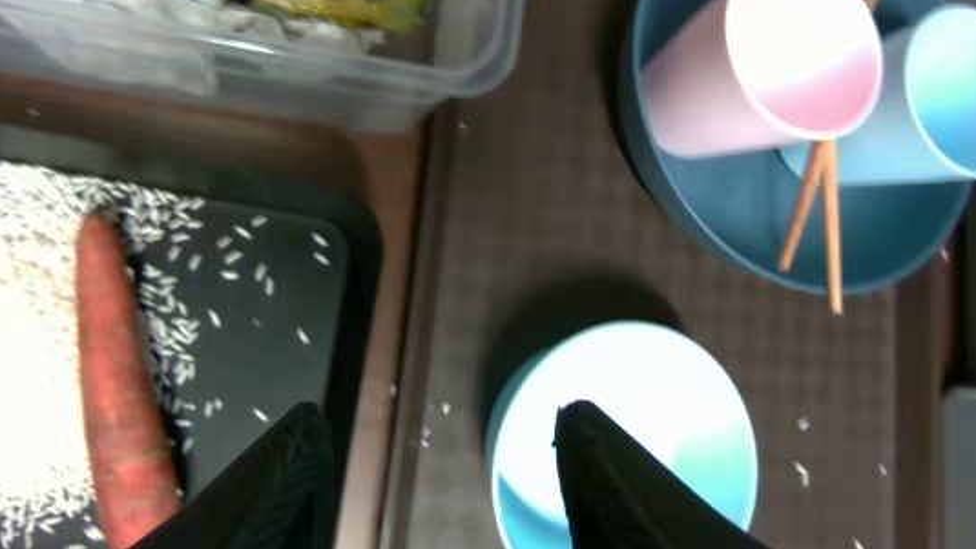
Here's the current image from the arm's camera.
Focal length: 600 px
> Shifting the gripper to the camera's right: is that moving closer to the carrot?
no
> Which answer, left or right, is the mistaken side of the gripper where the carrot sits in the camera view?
right
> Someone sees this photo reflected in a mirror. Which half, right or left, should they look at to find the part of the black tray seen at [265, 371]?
right
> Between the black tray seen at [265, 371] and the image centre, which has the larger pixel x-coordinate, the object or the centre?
the centre
